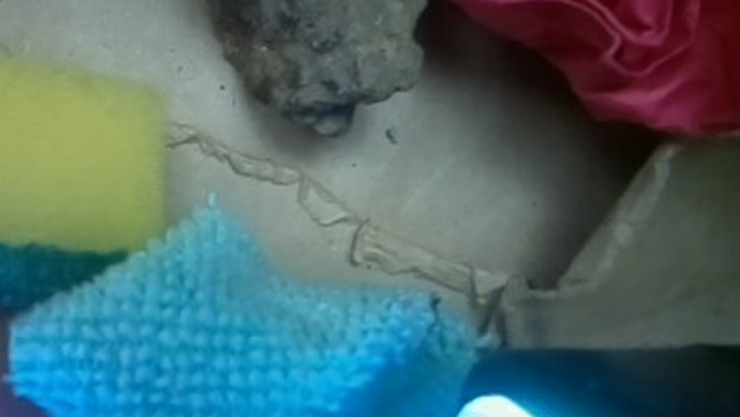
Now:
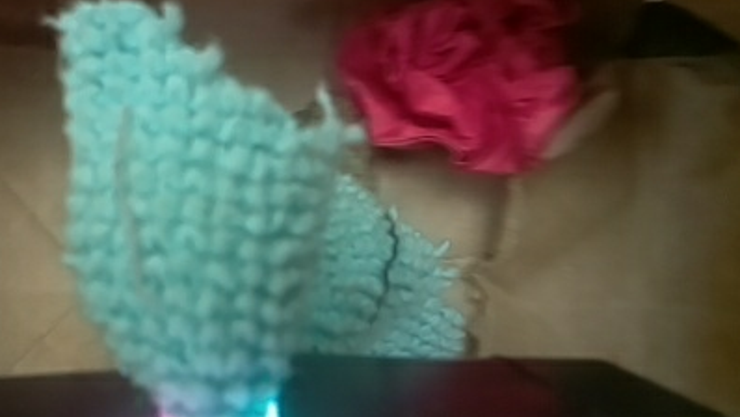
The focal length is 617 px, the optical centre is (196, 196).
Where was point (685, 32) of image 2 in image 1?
out of view
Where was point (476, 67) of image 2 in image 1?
out of view
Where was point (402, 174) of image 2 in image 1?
[440, 101]
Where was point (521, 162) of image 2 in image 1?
[722, 106]
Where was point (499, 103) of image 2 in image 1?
out of view
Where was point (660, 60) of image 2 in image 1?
out of view
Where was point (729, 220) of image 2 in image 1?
out of view
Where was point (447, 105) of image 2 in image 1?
out of view
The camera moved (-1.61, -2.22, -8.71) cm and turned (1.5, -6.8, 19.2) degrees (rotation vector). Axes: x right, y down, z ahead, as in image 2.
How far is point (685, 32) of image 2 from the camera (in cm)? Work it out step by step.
Match in image 1: out of view, so can't triangulate
Depth by eye ≈ 16.2 cm
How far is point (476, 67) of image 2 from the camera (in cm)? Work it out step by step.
Match in image 1: out of view, so can't triangulate
Depth by eye ≈ 15.2 cm
